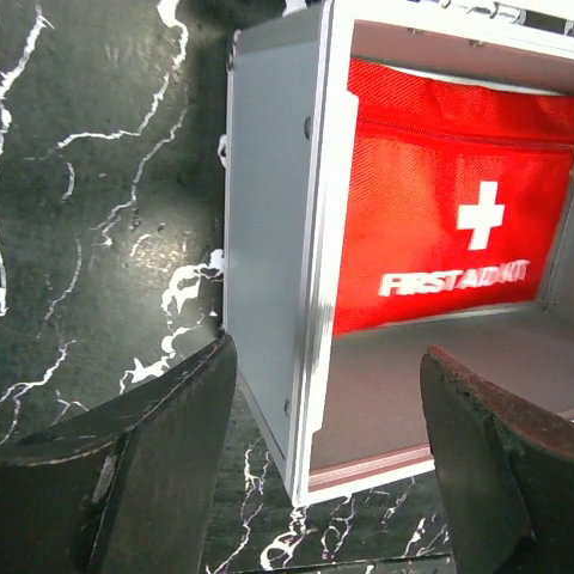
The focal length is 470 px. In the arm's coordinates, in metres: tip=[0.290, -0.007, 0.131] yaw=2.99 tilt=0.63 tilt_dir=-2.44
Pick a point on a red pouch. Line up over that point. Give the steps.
Red pouch: at (460, 176)
Where the gripper would land: (325, 349)
Error right in the picture ≈ 0.111 m
Error up in the picture ≈ 0.035 m
Picture right, in the arm's axes = (cos(yaw), sin(yaw)) = (cos(2.99), sin(2.99)) = (-0.989, 0.151)
Picture up, in the arm's axes = (-sin(yaw), cos(yaw)) = (-0.151, -0.989)
Move = error right × picture right + error up × picture up = 0.111 × (-0.989, 0.151) + 0.035 × (-0.151, -0.989) = (-0.115, -0.018) m
Target = tip + move = (0.290, -0.007) + (-0.115, -0.018) = (0.175, -0.025) m
Length of the move = √((-0.115)² + (-0.018)²) = 0.116 m
Lined up before the move (within 0.02 m)? 0.116 ≥ 0.02, so no
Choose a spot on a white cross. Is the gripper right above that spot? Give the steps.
White cross: at (484, 215)
Where the gripper would land: (325, 349)
Error right in the picture ≈ 0.127 m
Error up in the picture ≈ 0.013 m
Picture right, in the arm's axes = (cos(yaw), sin(yaw)) = (cos(2.99), sin(2.99)) = (-0.989, 0.151)
Picture up, in the arm's axes = (-sin(yaw), cos(yaw)) = (-0.151, -0.989)
Move = error right × picture right + error up × picture up = 0.127 × (-0.989, 0.151) + 0.013 × (-0.151, -0.989) = (-0.128, 0.006) m
Target = tip + move = (0.290, -0.007) + (-0.128, 0.006) = (0.162, -0.001) m
Length of the move = √((-0.128)² + 0.006²) = 0.128 m
Lined up (within 0.02 m)? 0.128 ≥ 0.02, so no
